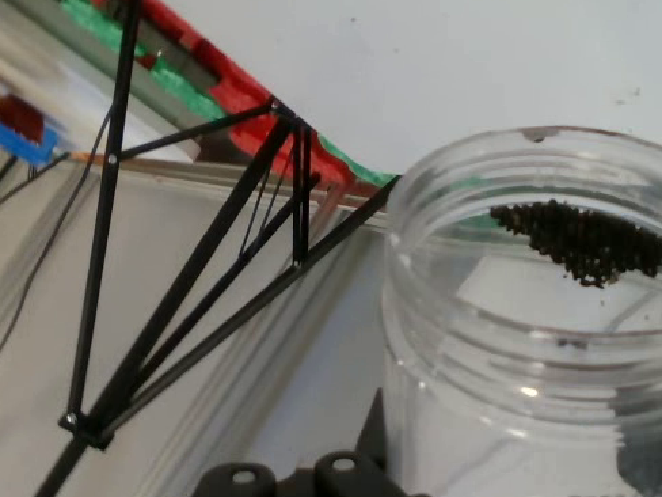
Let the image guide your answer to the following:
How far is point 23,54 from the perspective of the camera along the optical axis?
1308 mm

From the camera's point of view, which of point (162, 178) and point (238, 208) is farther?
point (162, 178)

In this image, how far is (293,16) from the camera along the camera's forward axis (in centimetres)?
61.3

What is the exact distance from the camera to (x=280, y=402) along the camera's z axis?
1118 mm

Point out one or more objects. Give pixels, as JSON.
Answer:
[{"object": "jar", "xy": [563, 387]}]

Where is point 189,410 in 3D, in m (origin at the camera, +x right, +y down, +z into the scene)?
(-0.195, 0.224, 1.134)

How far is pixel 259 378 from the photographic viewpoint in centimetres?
113.8

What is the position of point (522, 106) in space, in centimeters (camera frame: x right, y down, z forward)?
(12.4, -9.1, 53.0)

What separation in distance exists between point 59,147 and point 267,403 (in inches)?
54.40

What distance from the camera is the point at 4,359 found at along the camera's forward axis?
2425 millimetres

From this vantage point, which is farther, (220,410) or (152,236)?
(152,236)

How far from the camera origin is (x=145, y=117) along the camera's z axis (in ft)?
4.217

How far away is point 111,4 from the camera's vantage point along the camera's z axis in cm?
99.7

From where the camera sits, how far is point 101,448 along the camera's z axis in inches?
35.18

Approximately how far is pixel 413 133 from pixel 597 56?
257 mm

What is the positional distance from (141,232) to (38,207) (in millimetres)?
1096

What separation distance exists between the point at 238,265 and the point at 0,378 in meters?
1.572

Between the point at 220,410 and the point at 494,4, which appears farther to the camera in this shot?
the point at 220,410
